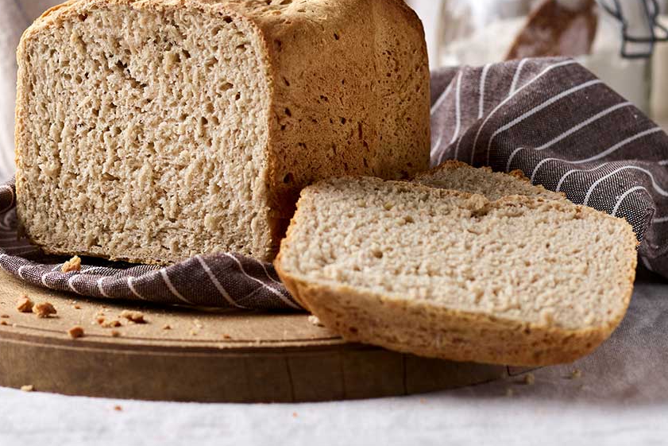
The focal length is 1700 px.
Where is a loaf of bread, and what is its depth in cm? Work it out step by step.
Location: (208, 111)
Endpoints: (16, 156), (424, 63)
Span in the image = √((424 - 16)² + (156 - 63)²) = 418 px
True span ≈ 18.6 cm
Depth = focal length · true span / span in the image = 1700 · 18.6 / 418 = 75.6 cm
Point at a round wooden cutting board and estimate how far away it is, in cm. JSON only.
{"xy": [131, 352], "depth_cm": 67.1}
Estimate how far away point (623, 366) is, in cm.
69.4
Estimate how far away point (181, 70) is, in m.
0.743
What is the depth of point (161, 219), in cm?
76.6
